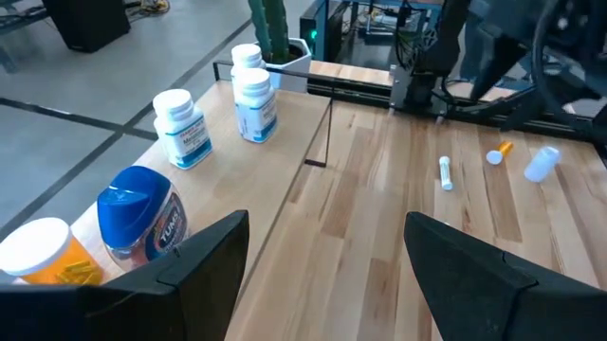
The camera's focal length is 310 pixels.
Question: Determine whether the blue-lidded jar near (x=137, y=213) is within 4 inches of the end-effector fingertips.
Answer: no

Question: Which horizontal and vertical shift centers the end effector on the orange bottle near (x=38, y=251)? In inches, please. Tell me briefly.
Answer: Correction is 8.0 inches to the left and 2.9 inches down.

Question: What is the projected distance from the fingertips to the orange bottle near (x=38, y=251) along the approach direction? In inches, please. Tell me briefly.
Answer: Something like 3.5 inches.

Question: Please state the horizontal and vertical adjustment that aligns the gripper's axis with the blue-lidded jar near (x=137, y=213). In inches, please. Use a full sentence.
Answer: It's 5.3 inches to the left and 2.0 inches down in the gripper's frame.

